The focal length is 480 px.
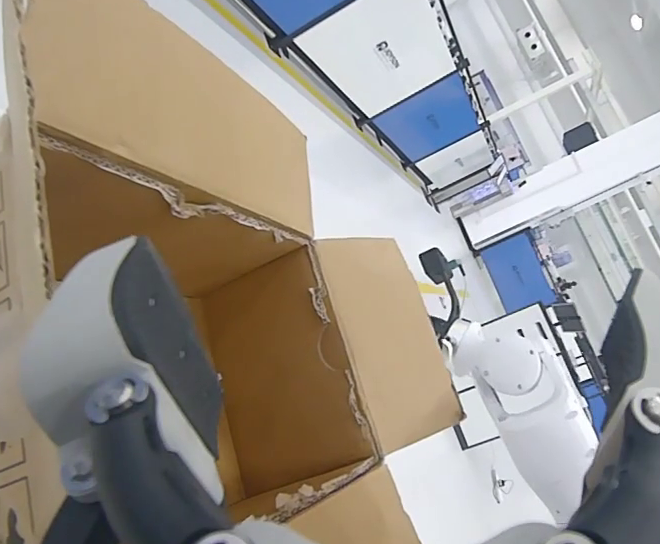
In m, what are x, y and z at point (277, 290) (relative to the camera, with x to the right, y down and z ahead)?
(-0.053, 0.019, 0.508)

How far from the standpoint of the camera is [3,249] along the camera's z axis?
0.750 feet

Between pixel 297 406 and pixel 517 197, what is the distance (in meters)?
5.505

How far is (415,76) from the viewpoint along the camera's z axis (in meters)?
3.582

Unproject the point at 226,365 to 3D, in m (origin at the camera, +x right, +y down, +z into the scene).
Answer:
(-0.109, 0.100, 0.531)

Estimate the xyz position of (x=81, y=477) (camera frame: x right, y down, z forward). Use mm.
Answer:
(-42, 35, 87)

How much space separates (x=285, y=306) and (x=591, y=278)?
6637 millimetres

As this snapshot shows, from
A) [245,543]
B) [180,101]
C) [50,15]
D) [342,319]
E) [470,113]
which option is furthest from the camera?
[470,113]

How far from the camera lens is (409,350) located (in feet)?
1.714

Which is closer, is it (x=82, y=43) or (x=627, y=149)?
(x=82, y=43)

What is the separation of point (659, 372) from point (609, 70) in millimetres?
7115

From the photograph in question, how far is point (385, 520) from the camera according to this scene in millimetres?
394

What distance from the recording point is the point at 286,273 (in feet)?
1.658

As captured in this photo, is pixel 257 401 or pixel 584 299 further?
pixel 584 299

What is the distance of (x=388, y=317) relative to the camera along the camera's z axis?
1.716ft

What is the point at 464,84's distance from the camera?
3.803 metres

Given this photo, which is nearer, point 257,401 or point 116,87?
point 116,87

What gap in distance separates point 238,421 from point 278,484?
76mm

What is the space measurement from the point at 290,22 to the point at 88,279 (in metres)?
3.104

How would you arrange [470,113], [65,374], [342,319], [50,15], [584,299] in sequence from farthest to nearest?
[584,299], [470,113], [342,319], [50,15], [65,374]

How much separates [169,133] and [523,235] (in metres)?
5.977

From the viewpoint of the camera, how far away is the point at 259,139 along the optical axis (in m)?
0.447

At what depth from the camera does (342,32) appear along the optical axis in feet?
9.842
